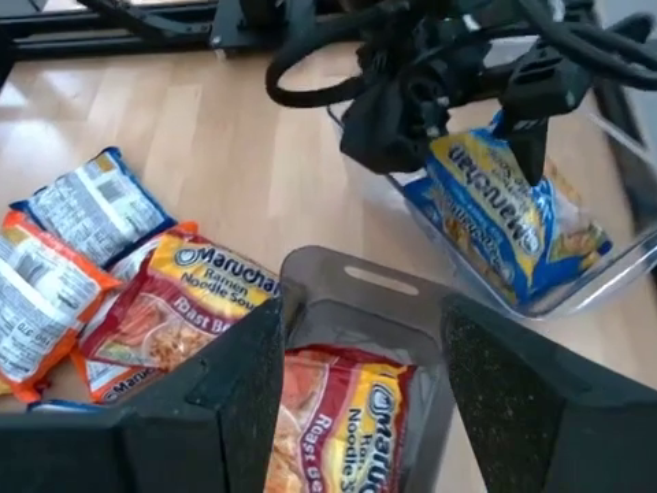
Which piece, left or right, would the orange packet near (x=18, y=296) land in if the picture were sliced top to bottom at a point between the orange packet near (x=18, y=296) and the blue-and-yellow ramen packet near (x=526, y=234)?

left

Counting pixel columns from the left edge, does the blue-and-yellow ramen packet near (x=526, y=234) come before the middle column?

no

